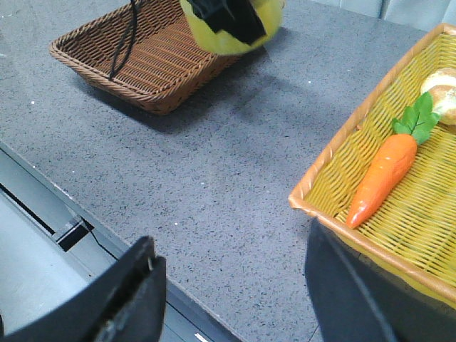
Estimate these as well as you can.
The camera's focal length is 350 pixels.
### A person stands in front of the camera, facing it. Which of their hands, left or right, is nearer to the toy carrot?
left

### If the image were cropped to keep only x >= width / 2, would the toy carrot be cut out?
no

### Swinging the camera to the right, is the yellow woven basket near (409, 236) lost from view earlier or later than the middle of the current shot?
later

